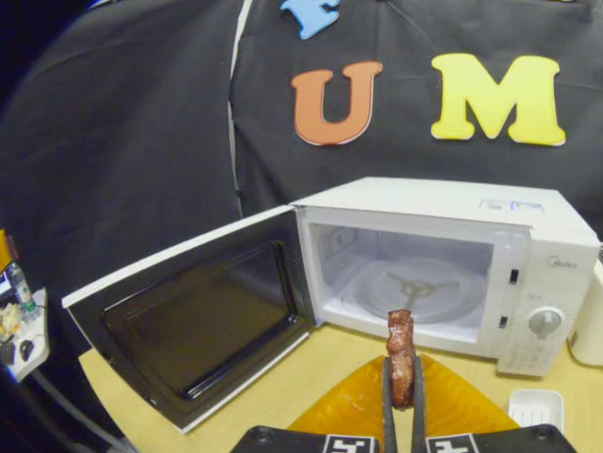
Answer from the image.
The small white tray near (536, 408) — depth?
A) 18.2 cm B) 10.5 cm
A
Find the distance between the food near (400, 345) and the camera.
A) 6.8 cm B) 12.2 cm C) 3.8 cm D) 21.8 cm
B
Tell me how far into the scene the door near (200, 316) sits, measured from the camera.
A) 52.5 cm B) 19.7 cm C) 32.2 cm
C
